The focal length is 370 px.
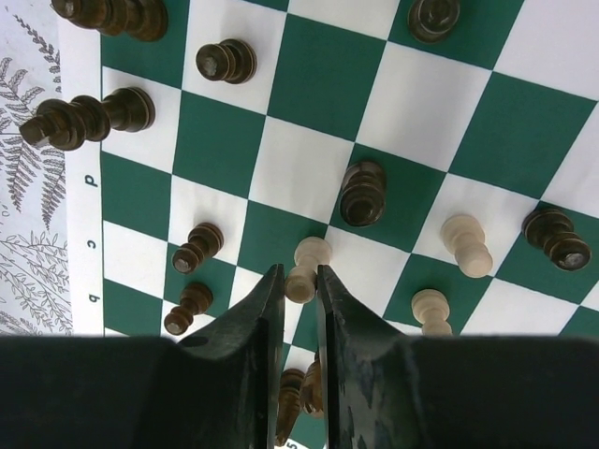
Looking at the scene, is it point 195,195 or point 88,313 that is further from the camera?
point 88,313

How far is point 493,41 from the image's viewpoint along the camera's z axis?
0.120 meters

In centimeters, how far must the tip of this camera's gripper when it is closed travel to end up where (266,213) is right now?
3.3

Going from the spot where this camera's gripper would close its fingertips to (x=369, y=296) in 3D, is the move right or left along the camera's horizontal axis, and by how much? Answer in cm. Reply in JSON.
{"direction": "right", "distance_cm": 3.2}

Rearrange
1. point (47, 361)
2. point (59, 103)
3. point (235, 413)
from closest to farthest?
1. point (47, 361)
2. point (235, 413)
3. point (59, 103)

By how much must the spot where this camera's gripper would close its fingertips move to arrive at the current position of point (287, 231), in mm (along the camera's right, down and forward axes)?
(-5, -18, 17)

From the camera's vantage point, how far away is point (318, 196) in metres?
0.156

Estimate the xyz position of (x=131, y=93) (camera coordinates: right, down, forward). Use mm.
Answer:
(-69, -54, 146)

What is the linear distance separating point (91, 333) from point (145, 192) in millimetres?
112

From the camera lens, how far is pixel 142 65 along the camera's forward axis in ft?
0.485

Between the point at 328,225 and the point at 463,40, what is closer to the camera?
the point at 463,40

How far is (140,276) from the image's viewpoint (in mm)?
196

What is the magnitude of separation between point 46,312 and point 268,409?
19.3 cm

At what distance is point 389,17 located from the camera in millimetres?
124

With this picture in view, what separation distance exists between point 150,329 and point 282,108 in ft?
0.489

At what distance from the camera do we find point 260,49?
13.6 cm

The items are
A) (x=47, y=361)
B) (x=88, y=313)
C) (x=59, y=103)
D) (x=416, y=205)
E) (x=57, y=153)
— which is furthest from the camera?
(x=88, y=313)

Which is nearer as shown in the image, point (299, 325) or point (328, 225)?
point (328, 225)

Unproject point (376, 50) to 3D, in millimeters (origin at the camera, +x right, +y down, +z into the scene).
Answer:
(26, -63, 129)

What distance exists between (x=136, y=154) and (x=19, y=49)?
0.214 ft

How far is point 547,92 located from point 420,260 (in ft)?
0.252

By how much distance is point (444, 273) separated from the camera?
0.159m

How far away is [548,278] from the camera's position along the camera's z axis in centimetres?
15.0

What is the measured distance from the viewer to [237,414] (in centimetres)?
6.2

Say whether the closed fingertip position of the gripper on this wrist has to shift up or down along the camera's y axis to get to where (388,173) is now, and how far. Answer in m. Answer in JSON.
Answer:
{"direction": "up", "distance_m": 0.041}

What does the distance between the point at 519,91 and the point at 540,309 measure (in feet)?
0.303

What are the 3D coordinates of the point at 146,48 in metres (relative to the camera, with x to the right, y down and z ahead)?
(-0.063, -0.072, 0.145)
